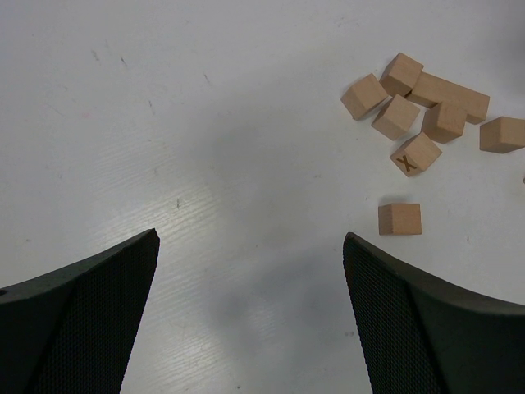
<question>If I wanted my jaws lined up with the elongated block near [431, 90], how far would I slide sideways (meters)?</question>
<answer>0.186 meters right or so.</answer>
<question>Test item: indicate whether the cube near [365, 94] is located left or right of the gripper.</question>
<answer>From what I can see, right.</answer>
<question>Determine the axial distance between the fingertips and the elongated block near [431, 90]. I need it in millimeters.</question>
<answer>230 millimeters from the fingertips.</answer>
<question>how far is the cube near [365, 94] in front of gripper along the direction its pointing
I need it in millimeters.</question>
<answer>It's 204 millimeters.</answer>
